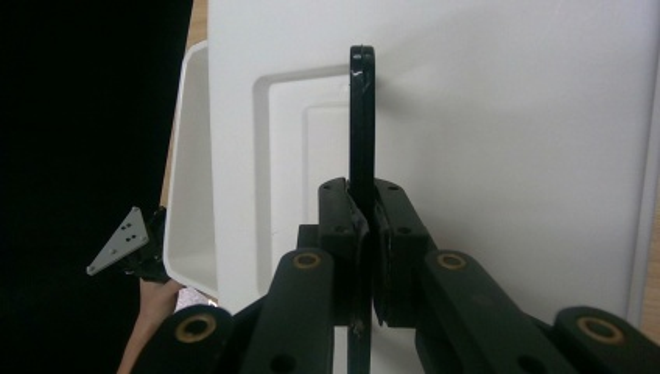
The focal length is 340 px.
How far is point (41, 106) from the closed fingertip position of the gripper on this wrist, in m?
1.216

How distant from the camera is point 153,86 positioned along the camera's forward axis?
3.792 ft

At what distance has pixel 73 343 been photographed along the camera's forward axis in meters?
1.080

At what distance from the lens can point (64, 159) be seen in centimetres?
101.6

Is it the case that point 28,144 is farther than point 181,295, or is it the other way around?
point 28,144

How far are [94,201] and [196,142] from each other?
94.0 centimetres

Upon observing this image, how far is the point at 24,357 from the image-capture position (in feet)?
3.264

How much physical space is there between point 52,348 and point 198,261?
3.488 feet

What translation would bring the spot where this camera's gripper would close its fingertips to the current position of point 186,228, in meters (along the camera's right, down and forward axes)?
(-0.166, 0.039, 0.258)

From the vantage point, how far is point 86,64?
102.2 centimetres

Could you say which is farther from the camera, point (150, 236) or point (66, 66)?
point (66, 66)

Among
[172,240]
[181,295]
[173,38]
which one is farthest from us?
[173,38]

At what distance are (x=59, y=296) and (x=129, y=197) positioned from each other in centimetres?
36.0

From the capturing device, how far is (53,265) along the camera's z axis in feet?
3.360

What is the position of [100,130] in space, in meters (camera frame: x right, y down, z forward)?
(-0.729, -0.180, 1.069)

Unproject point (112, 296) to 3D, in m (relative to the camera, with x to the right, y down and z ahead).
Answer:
(-0.737, 0.375, 1.143)

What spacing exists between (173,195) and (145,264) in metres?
0.141

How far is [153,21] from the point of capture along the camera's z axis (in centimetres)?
112.5

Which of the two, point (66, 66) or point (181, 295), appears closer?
point (181, 295)

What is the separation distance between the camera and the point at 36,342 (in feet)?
3.321

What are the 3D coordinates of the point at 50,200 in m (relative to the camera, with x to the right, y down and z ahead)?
(-0.833, 0.041, 1.002)

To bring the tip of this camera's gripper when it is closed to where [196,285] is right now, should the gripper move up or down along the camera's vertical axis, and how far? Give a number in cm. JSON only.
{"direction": "down", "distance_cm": 9.1}

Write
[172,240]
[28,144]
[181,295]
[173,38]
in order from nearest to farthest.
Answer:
1. [172,240]
2. [181,295]
3. [28,144]
4. [173,38]

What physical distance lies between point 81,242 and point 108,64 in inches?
22.39

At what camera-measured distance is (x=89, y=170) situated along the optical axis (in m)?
1.061

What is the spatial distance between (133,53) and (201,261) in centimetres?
102.0
